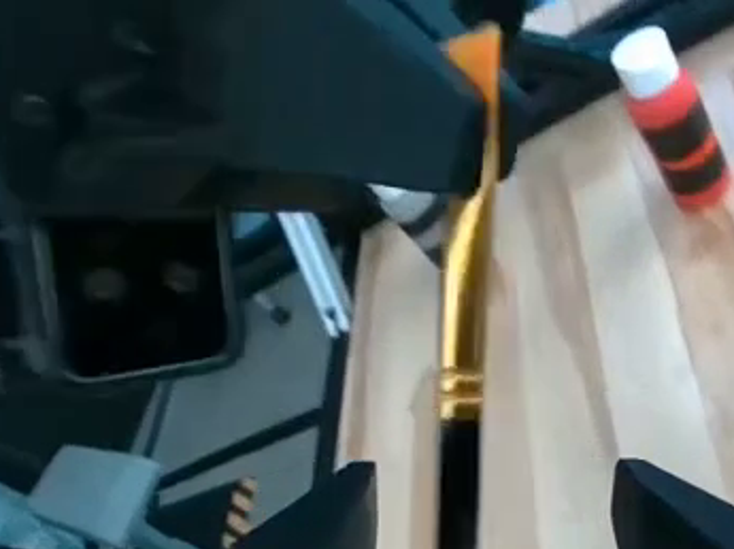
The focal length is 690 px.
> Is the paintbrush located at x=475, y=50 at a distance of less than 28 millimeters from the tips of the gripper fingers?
no
